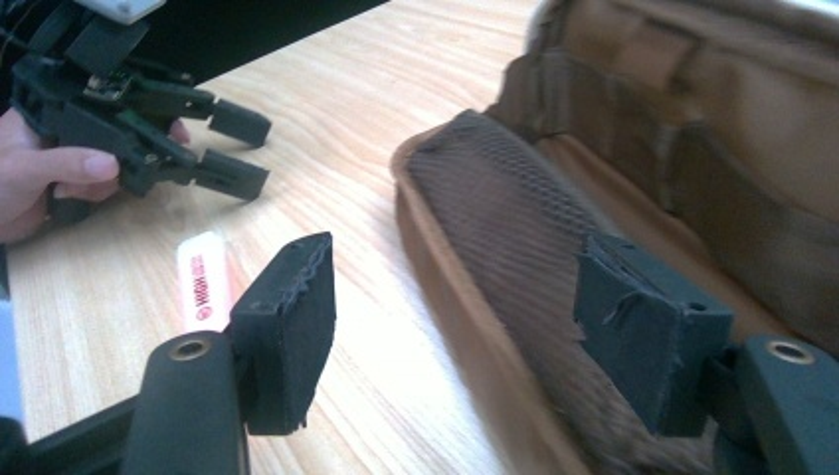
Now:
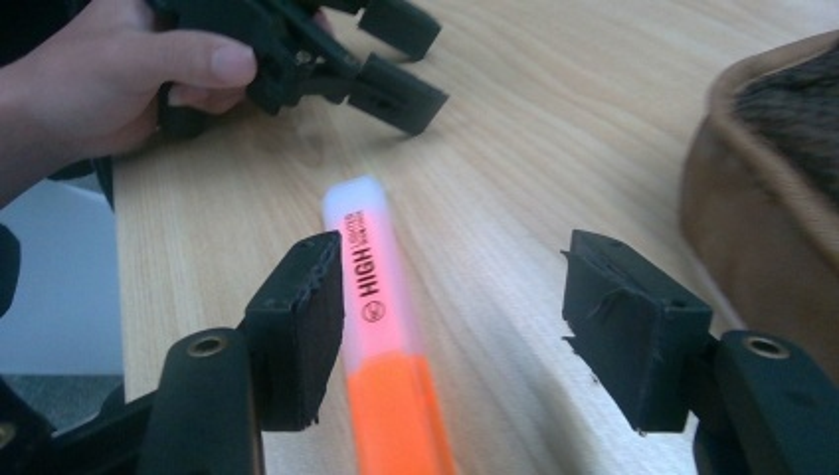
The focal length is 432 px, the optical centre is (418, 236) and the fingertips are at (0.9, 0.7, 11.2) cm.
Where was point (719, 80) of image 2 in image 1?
[400, 149]
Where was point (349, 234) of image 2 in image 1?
[192, 269]
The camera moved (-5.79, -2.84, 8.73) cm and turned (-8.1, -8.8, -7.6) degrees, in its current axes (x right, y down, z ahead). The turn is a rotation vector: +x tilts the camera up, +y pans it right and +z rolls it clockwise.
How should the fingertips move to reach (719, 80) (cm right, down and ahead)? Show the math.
Match in image 1: (400, 149)
Lens distortion: small
With the camera's turn undone = (400, 149) rotated by (8.1, 8.8, 7.6) degrees = (484, 85)
Shift in x = 484 - 719 = -235 px
Pixels from centre = 484 - 418 = 66 px
Depth = (focal length * move right - pixels from centre * move ahead) / shift = (432 * (-5.79) - 66 * 8.73) / (-235) = (-2501.28 - 576.18) / (-235) = -3077.46 / (-235) = 13.1 cm
Right of the camera = (x - centre x) * depth / focal length = (719 - 418) * 13.1 / 432 = 9.1 cm
Down from the camera = (y - centre y) * depth / focal length = (80 - 236) * 13.1 / 432 = -4.7 cm
From the fingertips = (right, down, depth) - fingertips = (9.1, -4.7, 13.1) - (0.9, 0.7, 11.2) = (8.2, -5.4, 1.9) cm
Between the fingers? no
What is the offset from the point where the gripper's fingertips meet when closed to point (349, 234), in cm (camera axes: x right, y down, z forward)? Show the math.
Match in image 1: (192, 269)
Lens distortion: small
With the camera's turn undone = (192, 269) rotated by (8.1, 8.8, 7.6) degrees = (272, 184)
Shift in x = 272 - 349 = -77 px
Pixels from centre = 272 - 418 = -146 px
Depth = (focal length * move right - pixels from centre * move ahead) / shift = (432 * (-5.79) - (-146) * 8.73) / (-77) = (-2501.28 - (-1274.58)) / (-77) = -1226.7 / (-77) = 15.9 cm
Right of the camera = (x - centre x) * depth / focal length = (349 - 418) * 15.9 / 432 = -2.5 cm
Down from the camera = (y - centre y) * depth / focal length = (234 - 236) * 15.9 / 432 = -0.1 cm
From the fingertips = (right, down, depth) - fingertips = (-2.5, -0.1, 15.9) - (0.9, 0.7, 11.2) = (-3.4, -0.8, 4.7) cm
Between the fingers? no
